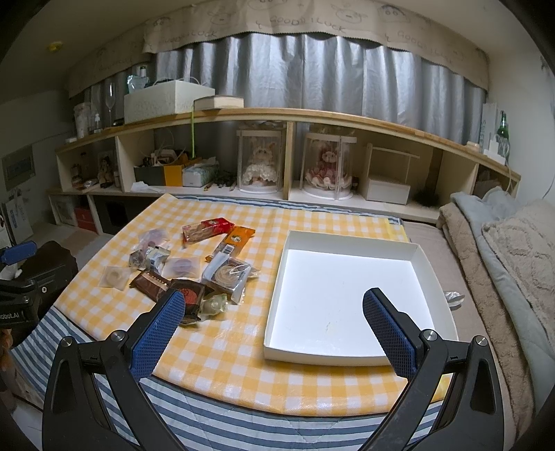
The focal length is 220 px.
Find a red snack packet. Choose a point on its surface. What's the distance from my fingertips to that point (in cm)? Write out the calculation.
Where the fingertips would meet: at (274, 287), depth ≈ 12.9 cm
Red snack packet: at (207, 229), depth ≈ 46.3 cm
Ahead = object depth − fingertip depth = 46.3 − 12.9 = 33.4 cm
Right of the fingertips ≈ -14.7 cm
Down from the fingertips ≈ -3.3 cm
Straight-line distance = √(ahead² + right² + down²) = √(33.4² + (-14.7)² + (-3.3)²) = 36.6 cm
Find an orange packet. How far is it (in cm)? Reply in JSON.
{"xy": [238, 237], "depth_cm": 44.3}
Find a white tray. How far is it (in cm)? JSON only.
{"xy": [316, 323], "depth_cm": 30.6}
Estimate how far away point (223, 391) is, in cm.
20.4
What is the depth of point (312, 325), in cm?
30.3
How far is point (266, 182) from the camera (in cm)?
69.0
